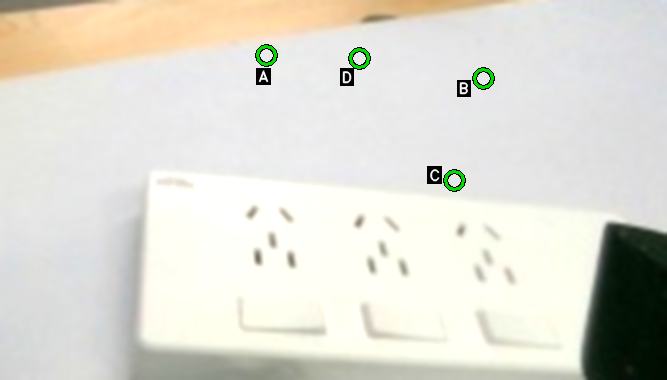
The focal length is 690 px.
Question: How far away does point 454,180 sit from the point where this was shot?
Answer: 364 mm

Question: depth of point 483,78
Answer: 452 mm

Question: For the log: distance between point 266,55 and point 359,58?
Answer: 59 mm

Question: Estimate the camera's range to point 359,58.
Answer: 432 mm

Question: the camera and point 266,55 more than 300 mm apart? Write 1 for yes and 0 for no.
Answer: 1

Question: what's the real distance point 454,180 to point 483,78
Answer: 114 mm

